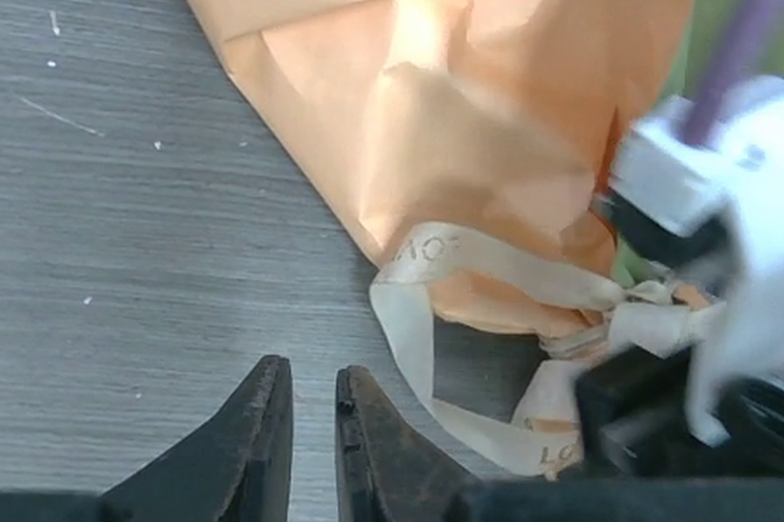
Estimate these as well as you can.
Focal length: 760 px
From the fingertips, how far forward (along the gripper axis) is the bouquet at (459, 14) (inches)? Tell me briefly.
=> I'd say 6.4 in.
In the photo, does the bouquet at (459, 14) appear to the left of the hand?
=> No.
